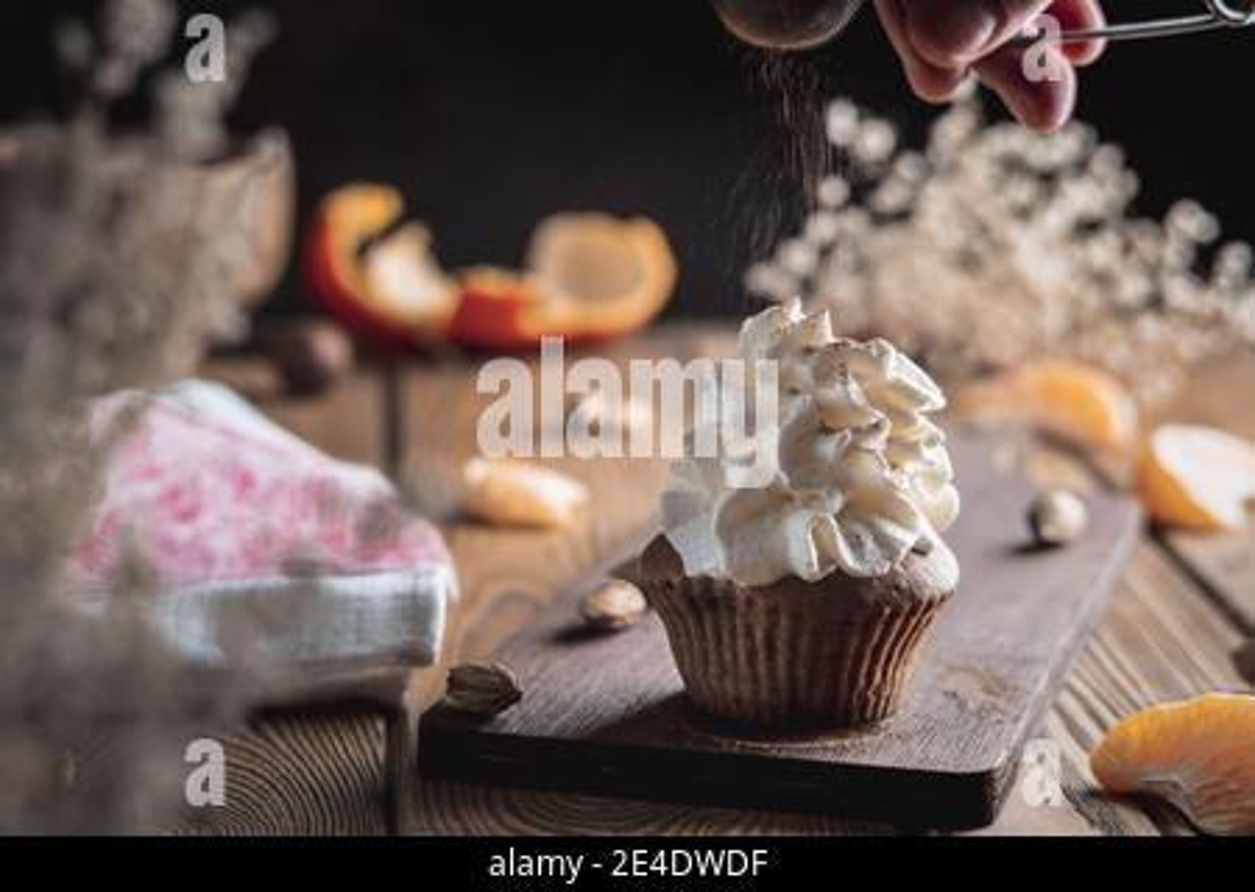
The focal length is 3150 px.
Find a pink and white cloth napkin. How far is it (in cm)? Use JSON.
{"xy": [263, 542], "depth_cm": 75.9}
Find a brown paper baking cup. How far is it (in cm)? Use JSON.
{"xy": [793, 650], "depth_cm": 68.2}
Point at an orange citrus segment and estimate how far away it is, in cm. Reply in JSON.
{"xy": [1058, 402], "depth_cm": 97.8}
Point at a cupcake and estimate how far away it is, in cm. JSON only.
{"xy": [810, 536], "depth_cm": 67.6}
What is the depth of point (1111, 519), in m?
0.852
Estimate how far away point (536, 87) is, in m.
1.225
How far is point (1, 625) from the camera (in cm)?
55.3
